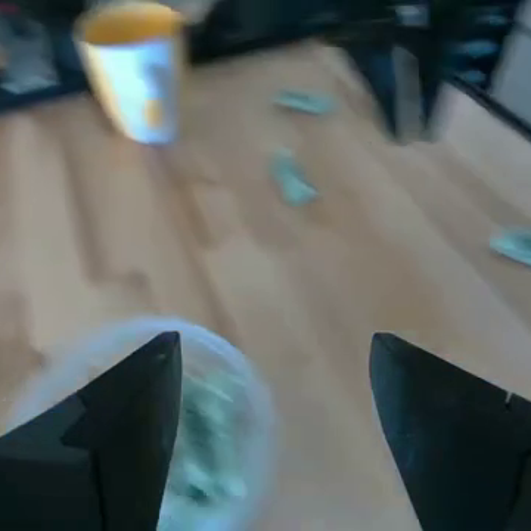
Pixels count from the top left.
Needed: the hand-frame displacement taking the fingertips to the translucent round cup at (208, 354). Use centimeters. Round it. left 2 / down 6 / forward 10
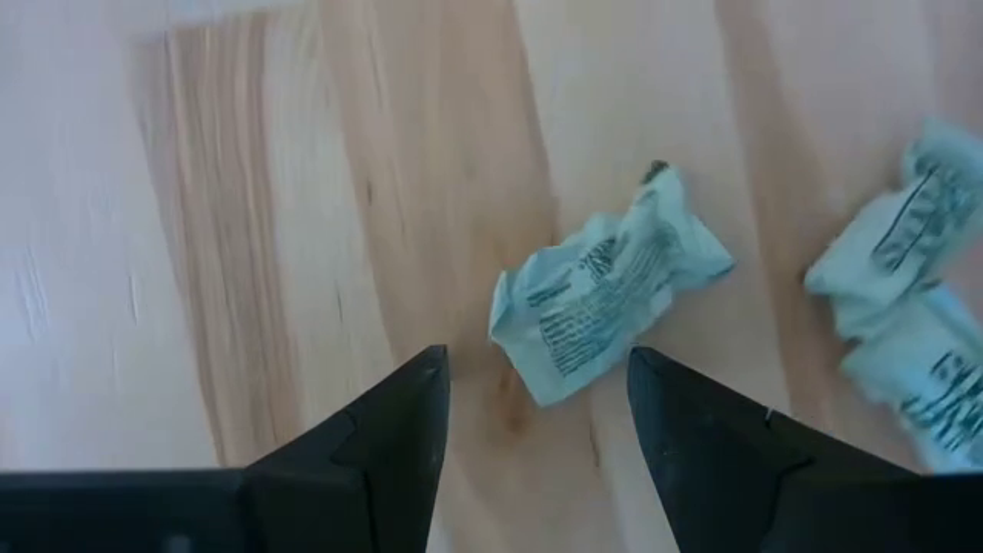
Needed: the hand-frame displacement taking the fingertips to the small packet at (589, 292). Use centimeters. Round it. right 1 / up 2 / forward 0
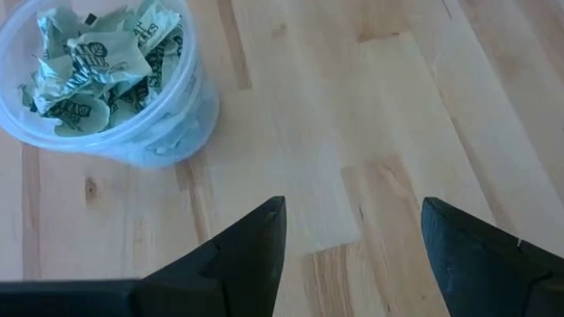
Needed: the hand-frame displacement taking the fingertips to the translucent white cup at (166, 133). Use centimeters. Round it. left 10 / up 0 / forward 8
